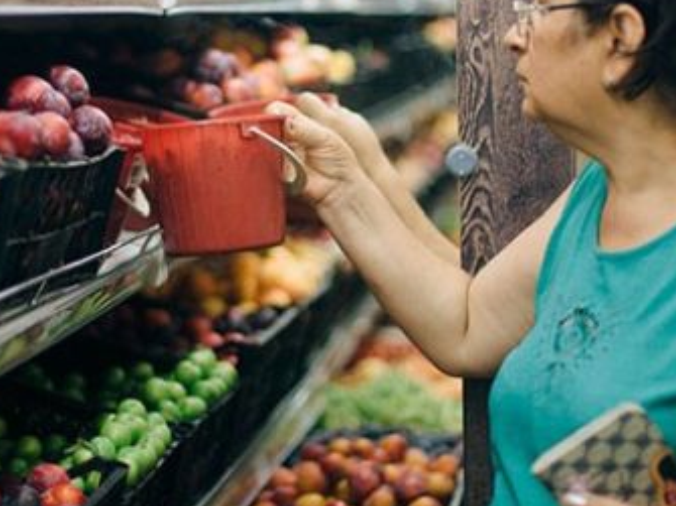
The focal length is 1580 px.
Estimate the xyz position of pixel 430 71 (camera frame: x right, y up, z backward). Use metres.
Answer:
(0.43, 0.83, -7.27)

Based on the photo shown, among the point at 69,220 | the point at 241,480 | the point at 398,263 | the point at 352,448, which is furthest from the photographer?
the point at 352,448

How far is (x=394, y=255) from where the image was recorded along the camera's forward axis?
2.66 m

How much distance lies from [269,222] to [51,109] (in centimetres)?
42

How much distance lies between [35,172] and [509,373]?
77cm

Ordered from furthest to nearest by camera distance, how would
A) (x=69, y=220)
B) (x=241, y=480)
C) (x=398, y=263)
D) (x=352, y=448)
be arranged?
1. (x=352, y=448)
2. (x=241, y=480)
3. (x=398, y=263)
4. (x=69, y=220)

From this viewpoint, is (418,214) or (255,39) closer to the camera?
(418,214)

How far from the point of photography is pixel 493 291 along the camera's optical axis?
258 centimetres

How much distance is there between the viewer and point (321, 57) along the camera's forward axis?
4153mm

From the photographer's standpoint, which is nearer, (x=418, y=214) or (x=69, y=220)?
(x=69, y=220)

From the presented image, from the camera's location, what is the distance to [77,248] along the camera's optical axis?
7.02 feet

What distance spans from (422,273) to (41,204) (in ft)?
2.87

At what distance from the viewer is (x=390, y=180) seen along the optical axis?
281 cm

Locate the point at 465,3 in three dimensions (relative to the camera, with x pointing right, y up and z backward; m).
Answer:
(0.23, 0.45, -2.86)

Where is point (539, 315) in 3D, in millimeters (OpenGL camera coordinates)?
(294, -91, -2321)

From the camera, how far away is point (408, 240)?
8.79ft

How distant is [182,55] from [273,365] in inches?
27.3

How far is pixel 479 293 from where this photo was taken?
260cm

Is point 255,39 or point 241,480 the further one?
point 255,39

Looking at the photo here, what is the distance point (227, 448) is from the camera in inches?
122

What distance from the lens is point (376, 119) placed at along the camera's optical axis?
5209mm

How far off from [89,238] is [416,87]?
470 cm

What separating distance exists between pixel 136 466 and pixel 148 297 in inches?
40.9
